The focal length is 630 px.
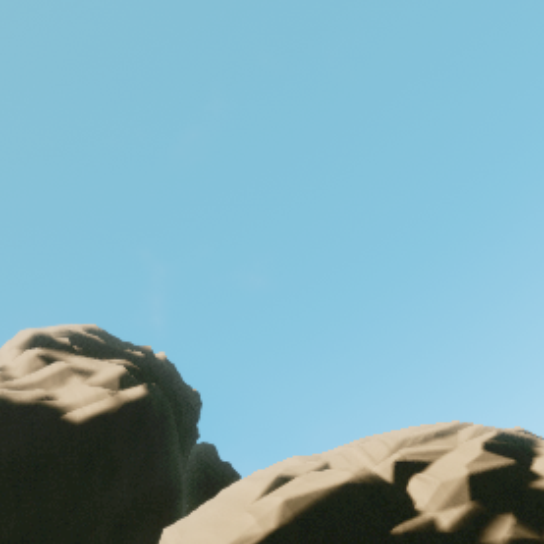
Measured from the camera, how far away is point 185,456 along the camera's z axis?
45.1 m

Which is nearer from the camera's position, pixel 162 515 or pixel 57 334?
pixel 162 515

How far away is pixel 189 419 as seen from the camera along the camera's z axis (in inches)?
1798

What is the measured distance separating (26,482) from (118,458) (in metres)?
5.13

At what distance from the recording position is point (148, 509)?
99.3 ft

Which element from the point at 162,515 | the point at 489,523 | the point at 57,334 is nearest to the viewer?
the point at 489,523

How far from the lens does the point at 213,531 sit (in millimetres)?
13374

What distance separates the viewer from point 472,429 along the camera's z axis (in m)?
16.7

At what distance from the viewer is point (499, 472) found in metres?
15.0

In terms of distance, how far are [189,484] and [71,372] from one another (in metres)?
23.2

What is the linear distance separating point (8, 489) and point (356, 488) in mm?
17682

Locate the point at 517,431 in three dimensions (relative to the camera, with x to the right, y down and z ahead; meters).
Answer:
(7.38, 4.84, 17.83)

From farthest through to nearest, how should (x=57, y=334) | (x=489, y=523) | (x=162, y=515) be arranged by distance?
1. (x=57, y=334)
2. (x=162, y=515)
3. (x=489, y=523)

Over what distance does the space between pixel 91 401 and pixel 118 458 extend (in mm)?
3417

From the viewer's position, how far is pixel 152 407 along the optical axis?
33.7 metres

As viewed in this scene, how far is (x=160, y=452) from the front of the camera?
108 ft

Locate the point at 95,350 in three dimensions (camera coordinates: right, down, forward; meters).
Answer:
(-12.33, 6.02, 44.91)

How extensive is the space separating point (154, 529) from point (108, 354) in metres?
17.4

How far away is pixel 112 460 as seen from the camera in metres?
30.1

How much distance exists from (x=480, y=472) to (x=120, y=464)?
818 inches

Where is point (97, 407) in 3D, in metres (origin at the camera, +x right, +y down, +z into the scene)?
(-8.73, 7.08, 31.41)

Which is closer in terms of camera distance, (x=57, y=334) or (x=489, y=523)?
(x=489, y=523)
